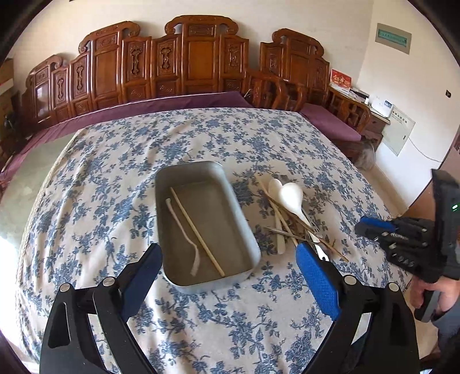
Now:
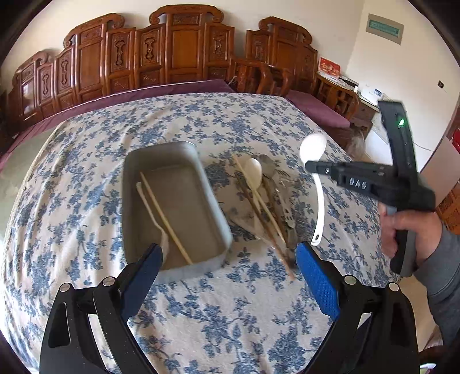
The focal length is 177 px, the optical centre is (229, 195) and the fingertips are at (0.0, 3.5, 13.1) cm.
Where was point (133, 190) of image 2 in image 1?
[163, 206]
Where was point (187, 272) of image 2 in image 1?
[217, 284]
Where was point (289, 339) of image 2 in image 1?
[304, 342]
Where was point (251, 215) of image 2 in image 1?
[273, 231]
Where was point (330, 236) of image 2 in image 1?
[341, 251]
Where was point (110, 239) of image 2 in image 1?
[141, 251]
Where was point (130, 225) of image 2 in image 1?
[163, 240]
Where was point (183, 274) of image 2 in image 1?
[214, 285]
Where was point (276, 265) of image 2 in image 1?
[294, 277]
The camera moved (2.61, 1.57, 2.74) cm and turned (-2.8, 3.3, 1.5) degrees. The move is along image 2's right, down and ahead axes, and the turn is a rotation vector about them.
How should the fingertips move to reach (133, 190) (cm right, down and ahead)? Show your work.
Same point in image 1: (163, 206)
Lens distortion: too large to triangulate
Depth by eye ≈ 26.3 cm
Right of the camera ≈ -16.0 cm
Down from the camera ≈ -0.8 cm
From the fingertips = (right, down, depth) - fingertips = (-16.0, -0.8, 26.3) - (0.0, 3.5, 13.1) = (-16.0, -4.3, 13.2) cm
Between the fingers? no
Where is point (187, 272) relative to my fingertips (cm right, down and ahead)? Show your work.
Same point in image 1: (217, 284)
Lens distortion: too large to triangulate
Depth by eye ≈ 18.0 cm
Right of the camera ≈ -4.7 cm
Down from the camera ≈ 8.6 cm
From the fingertips = (right, down, depth) - fingertips = (-4.7, 8.6, 18.0) - (0.0, 3.5, 13.1) = (-4.7, 5.1, 4.9) cm
Between the fingers? no
